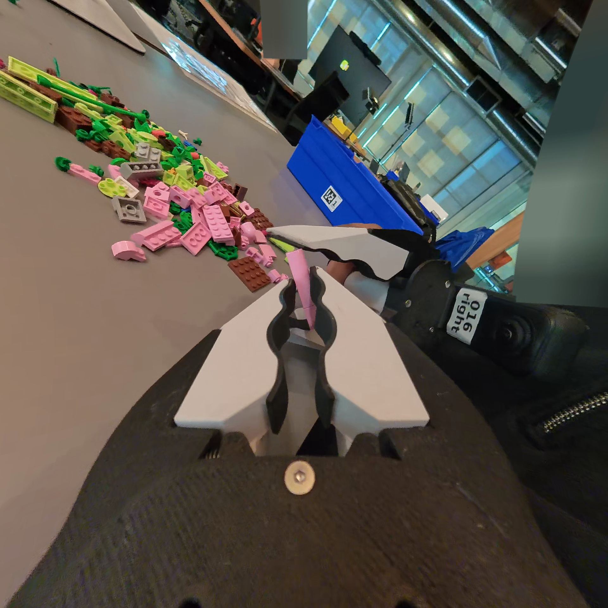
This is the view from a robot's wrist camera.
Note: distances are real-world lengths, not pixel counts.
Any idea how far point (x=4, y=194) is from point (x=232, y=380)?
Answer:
167 millimetres
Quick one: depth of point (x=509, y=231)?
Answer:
2308 millimetres
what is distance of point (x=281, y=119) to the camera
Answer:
2124 millimetres
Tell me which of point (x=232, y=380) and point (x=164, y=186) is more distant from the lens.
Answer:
point (x=164, y=186)
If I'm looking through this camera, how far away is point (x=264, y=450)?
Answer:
144 millimetres
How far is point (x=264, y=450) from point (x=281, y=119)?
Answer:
2563 millimetres
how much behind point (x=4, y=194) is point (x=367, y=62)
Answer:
4417 millimetres
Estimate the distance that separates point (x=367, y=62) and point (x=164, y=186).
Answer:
6177 millimetres
